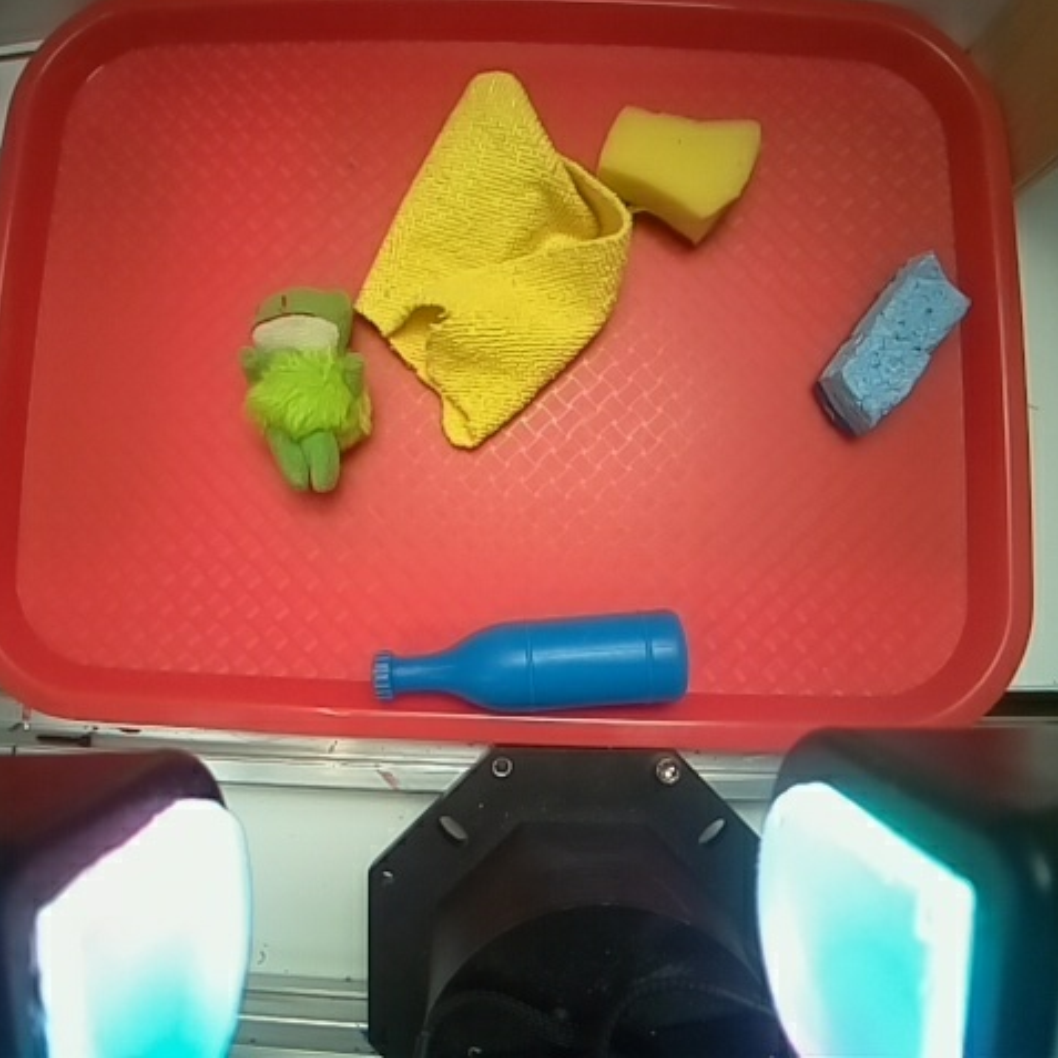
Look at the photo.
* **real length of the blue sponge @ (890,342):** 70 millimetres
* **the blue sponge @ (890,342) ↔ the yellow sponge @ (682,169) distance:** 101 millimetres
* **object width the blue sponge @ (890,342):** 31 millimetres
